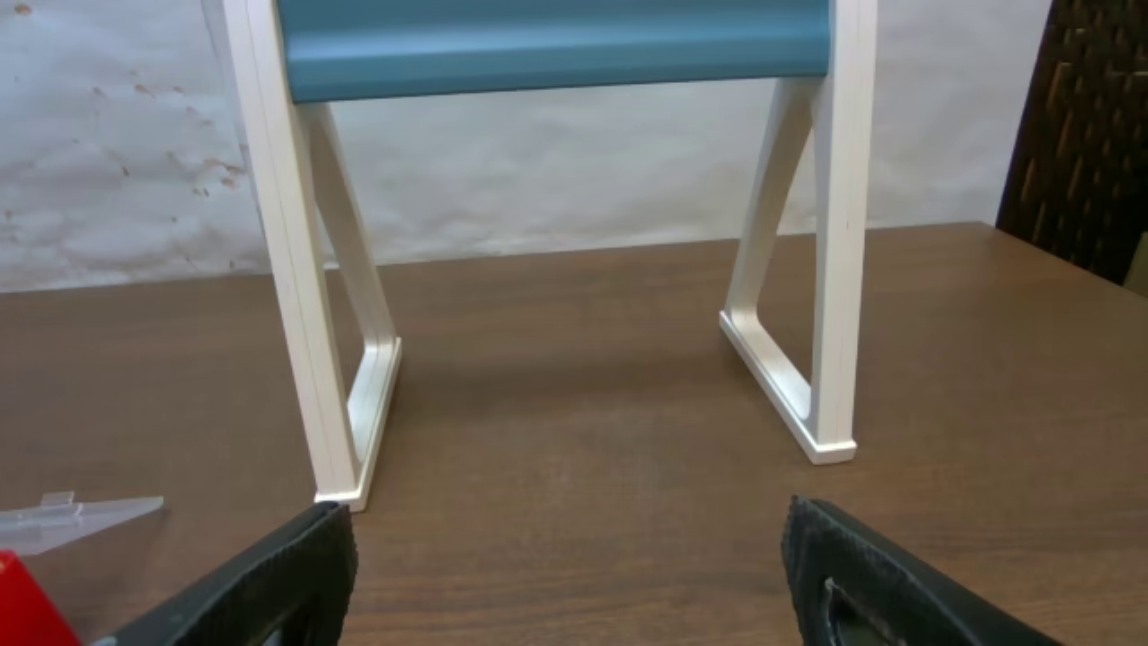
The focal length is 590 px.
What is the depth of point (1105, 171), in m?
0.678
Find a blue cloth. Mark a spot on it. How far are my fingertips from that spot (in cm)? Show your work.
Where the fingertips would meet: pixel (572, 536), depth ≈ 9.7 cm
Blue cloth: pixel (372, 47), depth ≈ 27.1 cm
Forward = object depth − fingertip depth = 27.1 − 9.7 = 17.4 cm
Right of the fingertips ≈ -9.2 cm
Down from the fingertips ≈ -16.4 cm
Straight-line distance = √(forward² + right² + down²) = √(17.4² + (-9.2)² + (-16.4)²) = 25.6 cm
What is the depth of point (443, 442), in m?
0.381
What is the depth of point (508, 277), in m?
0.591
